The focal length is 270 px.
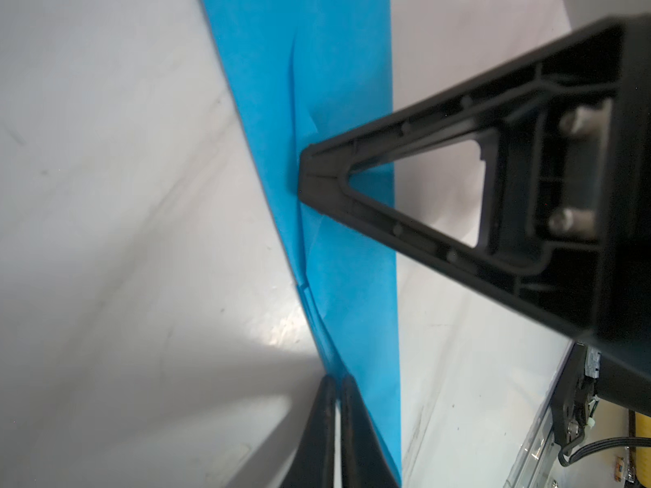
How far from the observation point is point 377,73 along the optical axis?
0.326ft

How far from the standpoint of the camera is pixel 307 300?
92mm

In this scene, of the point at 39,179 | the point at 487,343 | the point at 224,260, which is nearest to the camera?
the point at 39,179

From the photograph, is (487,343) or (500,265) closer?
(500,265)

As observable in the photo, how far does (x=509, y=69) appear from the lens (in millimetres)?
60

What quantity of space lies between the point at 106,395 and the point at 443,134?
101mm

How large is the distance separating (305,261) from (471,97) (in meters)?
0.06

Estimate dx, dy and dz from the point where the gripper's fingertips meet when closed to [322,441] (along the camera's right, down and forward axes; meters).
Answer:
(-0.005, -0.004, -0.028)

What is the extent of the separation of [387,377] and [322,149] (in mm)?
92

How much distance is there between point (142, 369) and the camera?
0.221 ft

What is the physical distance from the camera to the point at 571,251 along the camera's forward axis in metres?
0.06

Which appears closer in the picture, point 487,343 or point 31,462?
point 31,462

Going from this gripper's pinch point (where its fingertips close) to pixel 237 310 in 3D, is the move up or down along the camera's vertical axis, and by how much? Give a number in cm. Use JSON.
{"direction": "up", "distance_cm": 3.1}

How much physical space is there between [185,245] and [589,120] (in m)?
0.10

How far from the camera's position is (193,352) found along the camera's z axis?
0.241ft

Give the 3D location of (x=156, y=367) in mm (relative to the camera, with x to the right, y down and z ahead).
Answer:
(-41, 28, 69)

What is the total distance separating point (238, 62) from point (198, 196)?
0.04 m

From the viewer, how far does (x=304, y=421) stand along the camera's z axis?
0.10m

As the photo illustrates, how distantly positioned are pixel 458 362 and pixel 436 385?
0.02 meters

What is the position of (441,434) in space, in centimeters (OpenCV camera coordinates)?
(6.2, 9.4, 14.4)

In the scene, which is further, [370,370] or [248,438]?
[370,370]

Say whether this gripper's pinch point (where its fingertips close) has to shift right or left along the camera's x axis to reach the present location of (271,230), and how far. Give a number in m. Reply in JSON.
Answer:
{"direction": "left", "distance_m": 0.020}

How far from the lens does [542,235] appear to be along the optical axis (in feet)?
0.21

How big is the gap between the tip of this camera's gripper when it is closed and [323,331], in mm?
21

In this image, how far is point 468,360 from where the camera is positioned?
0.515ft

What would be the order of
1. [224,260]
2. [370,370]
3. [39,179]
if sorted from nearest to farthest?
[39,179]
[224,260]
[370,370]

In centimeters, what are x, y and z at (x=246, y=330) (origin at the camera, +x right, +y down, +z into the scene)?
(-2.3, 2.4, 8.1)
